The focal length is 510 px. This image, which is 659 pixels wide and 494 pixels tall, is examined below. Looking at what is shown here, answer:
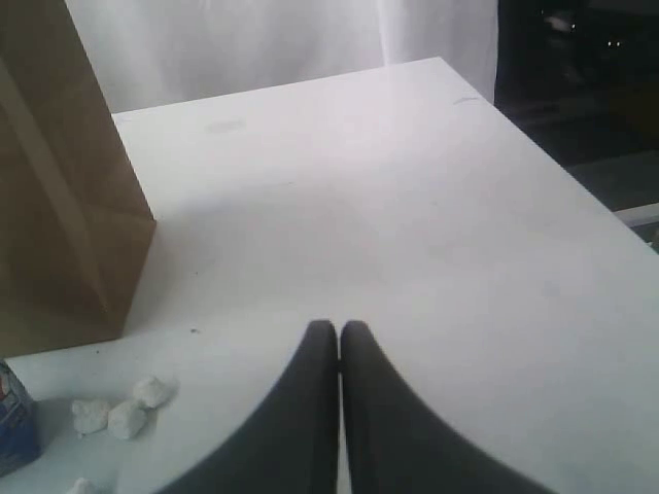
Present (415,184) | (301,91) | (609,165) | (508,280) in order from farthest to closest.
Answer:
(609,165)
(301,91)
(415,184)
(508,280)

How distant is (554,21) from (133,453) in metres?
1.924

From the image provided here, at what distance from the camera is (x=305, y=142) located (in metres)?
0.558

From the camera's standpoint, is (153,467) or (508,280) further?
(508,280)

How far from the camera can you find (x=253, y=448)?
7.0 centimetres

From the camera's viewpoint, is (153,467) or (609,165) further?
(609,165)

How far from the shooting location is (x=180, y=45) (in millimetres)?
731

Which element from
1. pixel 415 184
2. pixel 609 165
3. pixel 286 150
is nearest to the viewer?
pixel 415 184

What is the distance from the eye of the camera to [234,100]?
0.678 m

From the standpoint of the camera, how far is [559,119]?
1841 millimetres

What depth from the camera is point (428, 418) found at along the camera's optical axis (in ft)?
0.252

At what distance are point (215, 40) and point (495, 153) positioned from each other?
44.8 centimetres

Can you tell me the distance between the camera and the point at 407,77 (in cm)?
66.7

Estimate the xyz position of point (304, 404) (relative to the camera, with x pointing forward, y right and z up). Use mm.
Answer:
(81, -4, -29)

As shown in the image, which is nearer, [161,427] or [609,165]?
[161,427]

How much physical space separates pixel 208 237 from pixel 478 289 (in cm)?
23.0

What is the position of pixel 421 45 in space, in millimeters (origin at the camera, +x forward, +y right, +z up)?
(754, 139, 266)

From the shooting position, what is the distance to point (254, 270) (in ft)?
1.312

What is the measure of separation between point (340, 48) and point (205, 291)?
49.6 cm

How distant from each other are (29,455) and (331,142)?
0.383 meters

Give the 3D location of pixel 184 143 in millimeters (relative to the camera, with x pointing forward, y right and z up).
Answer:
(595, -167, 96)

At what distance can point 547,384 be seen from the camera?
0.948 ft

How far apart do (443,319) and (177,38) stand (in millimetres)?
586
